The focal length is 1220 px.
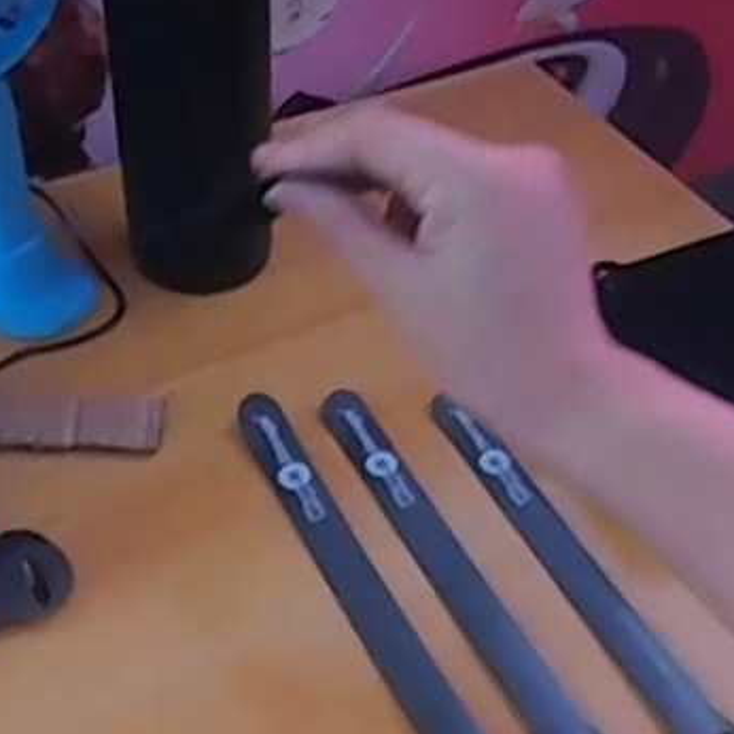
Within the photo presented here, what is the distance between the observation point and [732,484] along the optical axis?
1.177ft

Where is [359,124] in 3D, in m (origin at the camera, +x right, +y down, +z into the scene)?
(-0.002, -0.074, 0.369)

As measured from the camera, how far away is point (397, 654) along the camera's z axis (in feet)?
1.503

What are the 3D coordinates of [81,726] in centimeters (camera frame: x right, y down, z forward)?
(-9.8, 12.4, 43.4)

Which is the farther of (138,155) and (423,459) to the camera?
(138,155)

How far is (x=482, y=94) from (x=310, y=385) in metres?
0.319

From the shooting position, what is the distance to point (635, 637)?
476 millimetres

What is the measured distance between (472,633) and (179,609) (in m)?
0.112

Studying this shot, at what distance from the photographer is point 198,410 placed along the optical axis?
1.793 feet

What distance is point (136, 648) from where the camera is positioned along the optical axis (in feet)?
1.507

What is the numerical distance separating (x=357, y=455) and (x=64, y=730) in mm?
166

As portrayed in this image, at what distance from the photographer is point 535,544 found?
1.636 ft

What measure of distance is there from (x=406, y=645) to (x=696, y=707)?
110mm

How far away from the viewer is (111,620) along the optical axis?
18.32 inches

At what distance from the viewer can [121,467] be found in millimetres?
518

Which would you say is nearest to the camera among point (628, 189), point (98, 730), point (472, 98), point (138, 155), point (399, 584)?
point (98, 730)

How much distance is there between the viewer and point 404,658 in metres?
0.457

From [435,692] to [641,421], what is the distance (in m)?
0.141

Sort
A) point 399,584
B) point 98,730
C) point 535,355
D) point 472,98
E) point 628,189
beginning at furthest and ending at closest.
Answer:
point 472,98 → point 628,189 → point 399,584 → point 98,730 → point 535,355

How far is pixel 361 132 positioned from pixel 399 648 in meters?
0.199

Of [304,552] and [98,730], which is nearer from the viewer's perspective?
[98,730]

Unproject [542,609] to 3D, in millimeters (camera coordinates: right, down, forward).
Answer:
(69, 95, 481)
